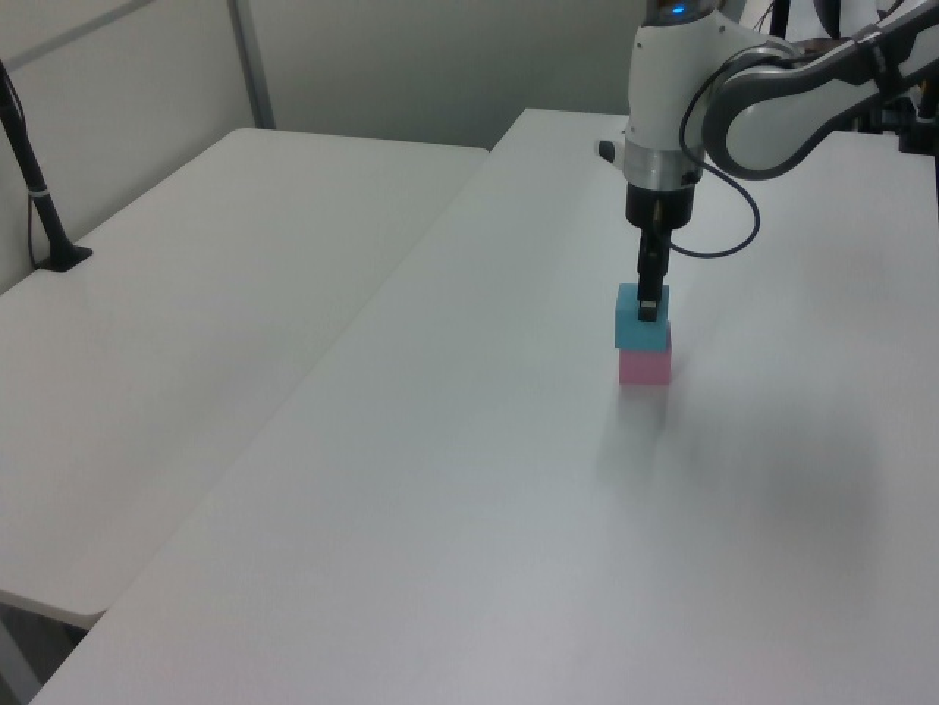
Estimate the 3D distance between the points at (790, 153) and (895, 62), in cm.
11.2
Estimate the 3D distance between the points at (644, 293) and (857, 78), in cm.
32.1
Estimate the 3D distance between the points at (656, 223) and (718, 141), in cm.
16.7
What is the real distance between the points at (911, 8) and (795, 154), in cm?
15.0
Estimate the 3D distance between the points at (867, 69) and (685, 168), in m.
0.212
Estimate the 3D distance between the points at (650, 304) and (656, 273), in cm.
5.5
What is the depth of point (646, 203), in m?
0.987
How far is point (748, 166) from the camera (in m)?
0.840
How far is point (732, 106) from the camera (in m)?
0.820
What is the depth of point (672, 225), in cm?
99.9
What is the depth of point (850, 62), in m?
0.783
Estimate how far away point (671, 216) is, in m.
0.992
